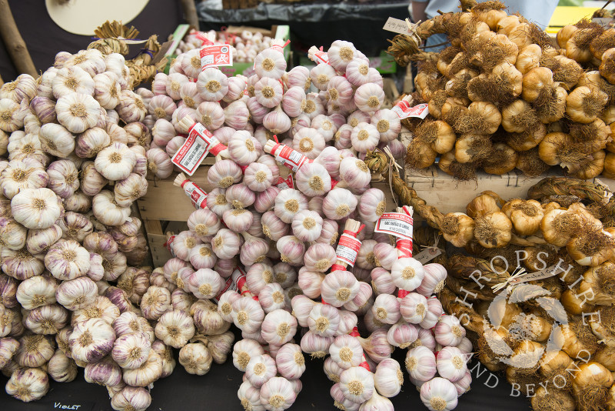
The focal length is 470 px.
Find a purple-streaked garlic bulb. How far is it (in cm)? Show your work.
Location: (339, 288)
Endpoints: (322, 296), (356, 280)
Span in pixels = sqrt((356 - 322)^2 + (296 - 280)^2) = 38 px
Real span ≈ 4.3 cm
Distance from the camera = focal length * real span / span in pixels = 470 * 4.3 / 38 = 53.2 cm
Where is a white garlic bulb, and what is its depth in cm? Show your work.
Location: (36, 208)
Endpoints: (11, 205), (63, 210)
Span in pixels = sqrt((63 - 11)^2 + (210 - 205)^2) = 52 px
Real span ≈ 6.0 cm
Distance from the camera = focal length * real span / span in pixels = 470 * 6.0 / 52 = 54.2 cm
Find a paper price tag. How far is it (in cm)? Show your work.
Location: (193, 150)
Endpoints: (181, 170), (204, 127)
Span in pixels = sqrt((204 - 181)^2 + (170 - 127)^2) = 49 px
Real span ≈ 6.7 cm
Distance from the camera = focal length * real span / span in pixels = 470 * 6.7 / 49 = 64.3 cm
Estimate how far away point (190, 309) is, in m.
0.642
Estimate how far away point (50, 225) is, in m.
0.551
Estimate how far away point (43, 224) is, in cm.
54.4
